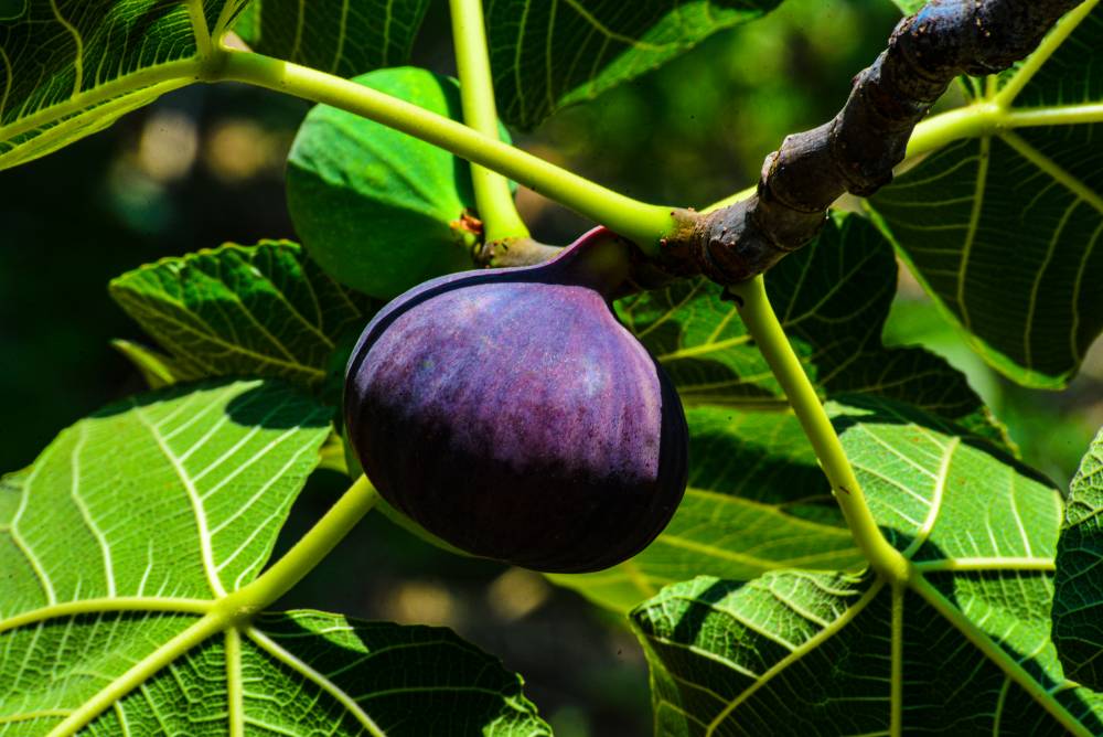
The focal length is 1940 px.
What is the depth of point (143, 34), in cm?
27.8
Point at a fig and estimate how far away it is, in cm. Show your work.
Pixel: (520, 414)
Edges: (371, 324), (675, 503)
Size in the image = √((675 − 371)² + (503 − 324)²) = 353 px
Physical size ≈ 4.8 cm
Depth = focal length × physical size / size in the image = 1940 × 4.8 / 353 = 26.4 cm
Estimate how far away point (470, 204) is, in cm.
33.3
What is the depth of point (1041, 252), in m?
0.378
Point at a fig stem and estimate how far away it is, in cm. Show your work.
Pixel: (459, 145)
Edges: (224, 52), (674, 231)
Size in the image = √((674 − 224)² + (231 − 52)²) = 484 px
Physical size ≈ 6.9 cm
Depth = focal length × physical size / size in the image = 1940 × 6.9 / 484 = 27.7 cm
